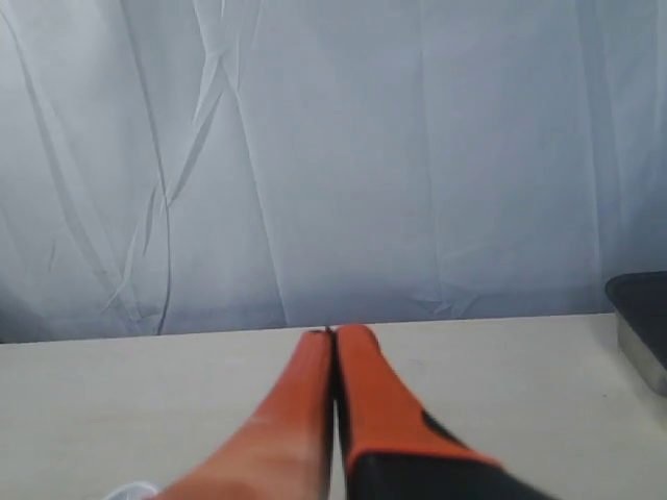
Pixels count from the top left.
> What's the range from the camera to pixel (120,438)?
The camera is 60.5 centimeters from pixel (120,438).
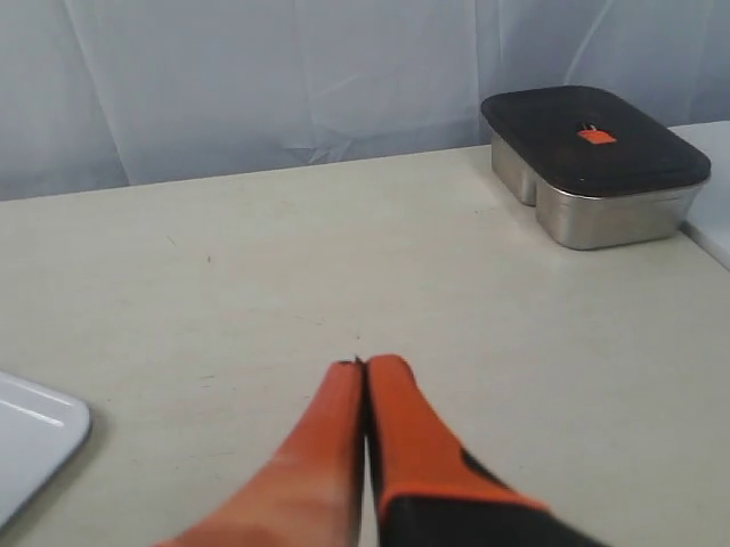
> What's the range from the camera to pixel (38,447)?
The camera is 36.7 centimeters from pixel (38,447).
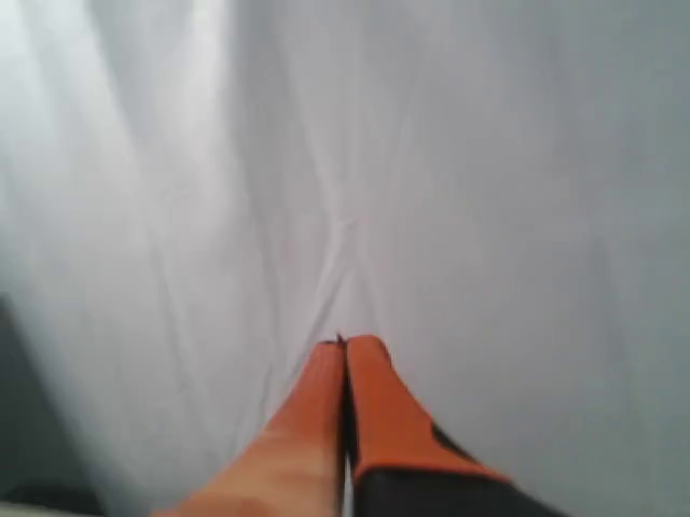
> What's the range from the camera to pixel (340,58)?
The camera is 56.2 centimeters from pixel (340,58).
